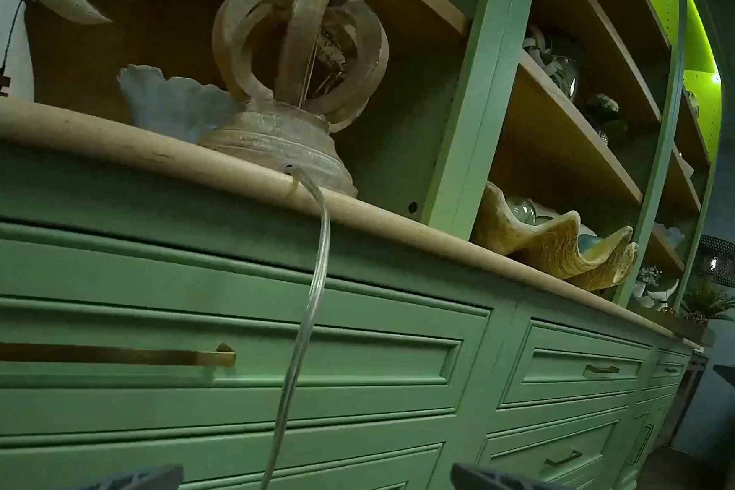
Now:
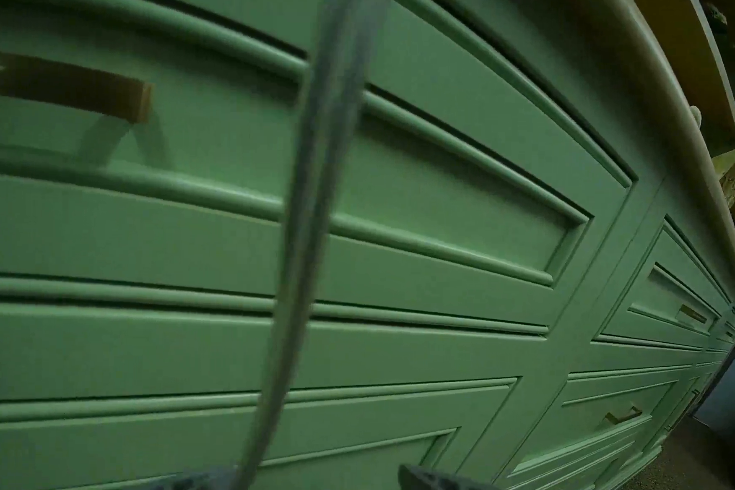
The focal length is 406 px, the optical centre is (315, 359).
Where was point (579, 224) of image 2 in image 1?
[455, 346]
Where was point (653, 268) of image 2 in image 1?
[534, 351]
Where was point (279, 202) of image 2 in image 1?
[283, 379]
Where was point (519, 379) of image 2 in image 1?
[443, 443]
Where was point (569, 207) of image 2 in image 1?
[442, 340]
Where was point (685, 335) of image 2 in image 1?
[603, 385]
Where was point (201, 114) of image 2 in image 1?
[244, 351]
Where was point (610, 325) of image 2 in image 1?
[509, 396]
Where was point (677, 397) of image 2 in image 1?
[629, 433]
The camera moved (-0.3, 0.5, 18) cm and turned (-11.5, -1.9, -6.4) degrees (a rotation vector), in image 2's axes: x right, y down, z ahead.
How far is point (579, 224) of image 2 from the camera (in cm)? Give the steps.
Same point in image 1: (455, 346)
Lens distortion: too large to triangulate
Estimated depth ≈ 25.9 cm
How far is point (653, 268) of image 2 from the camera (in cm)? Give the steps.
Same point in image 1: (534, 351)
Lens distortion: too large to triangulate
Estimated depth ≈ 37.3 cm
